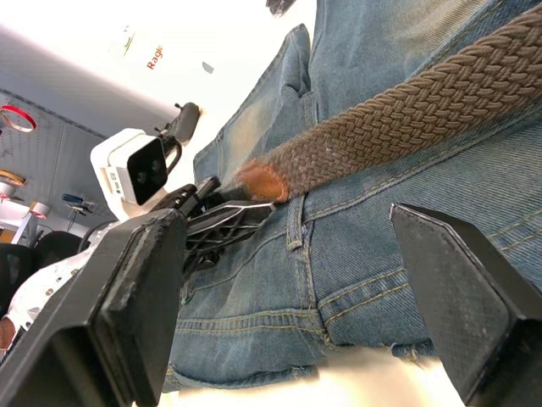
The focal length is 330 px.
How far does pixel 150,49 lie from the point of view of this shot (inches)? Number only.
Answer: 29.0
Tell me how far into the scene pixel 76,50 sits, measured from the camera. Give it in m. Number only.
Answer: 0.796
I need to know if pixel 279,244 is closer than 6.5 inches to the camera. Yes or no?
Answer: no
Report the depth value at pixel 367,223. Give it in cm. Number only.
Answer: 17.1
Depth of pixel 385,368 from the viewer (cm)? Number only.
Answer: 15.4
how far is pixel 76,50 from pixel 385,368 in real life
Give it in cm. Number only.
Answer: 94.7
